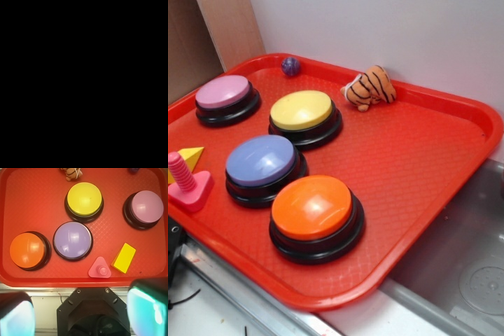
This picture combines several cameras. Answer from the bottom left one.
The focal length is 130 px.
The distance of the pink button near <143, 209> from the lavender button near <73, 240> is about 6.1 inches.
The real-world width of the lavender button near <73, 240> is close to 2.9 inches.
